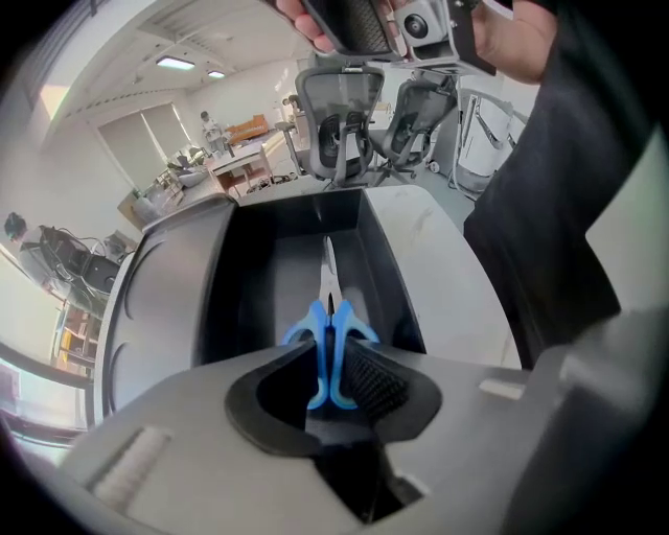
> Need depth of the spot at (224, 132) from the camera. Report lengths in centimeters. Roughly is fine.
Estimated at 405 centimeters.
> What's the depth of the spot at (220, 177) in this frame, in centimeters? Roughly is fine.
It's about 146 centimeters away.
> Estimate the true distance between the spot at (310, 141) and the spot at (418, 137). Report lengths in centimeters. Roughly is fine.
Looks like 78 centimeters.
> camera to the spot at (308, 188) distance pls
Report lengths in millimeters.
Depth: 1693 millimeters.
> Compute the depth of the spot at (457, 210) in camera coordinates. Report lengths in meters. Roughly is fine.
Its depth is about 1.23 meters.
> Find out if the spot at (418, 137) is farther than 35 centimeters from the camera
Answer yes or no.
Yes
